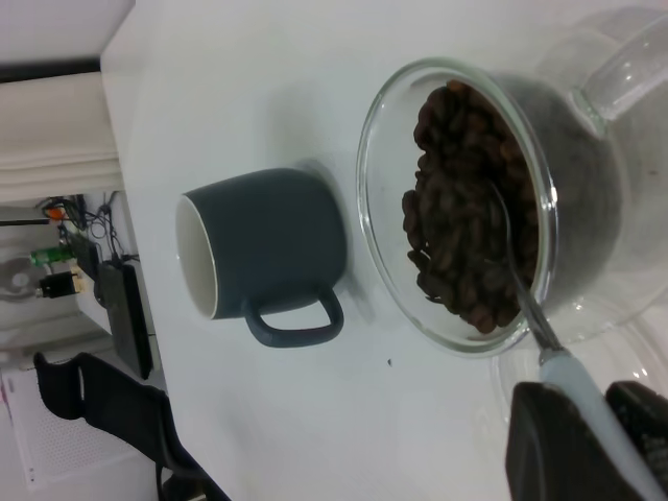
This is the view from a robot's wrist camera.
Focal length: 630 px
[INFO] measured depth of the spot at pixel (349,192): 0.377 m
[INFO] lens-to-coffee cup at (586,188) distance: 0.162 m
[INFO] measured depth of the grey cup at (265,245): 0.362 m
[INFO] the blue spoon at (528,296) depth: 0.166 m
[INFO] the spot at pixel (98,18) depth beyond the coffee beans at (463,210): 0.543 m
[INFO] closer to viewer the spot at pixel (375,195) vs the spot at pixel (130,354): the spot at pixel (375,195)
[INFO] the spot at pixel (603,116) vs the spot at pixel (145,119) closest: the spot at pixel (603,116)
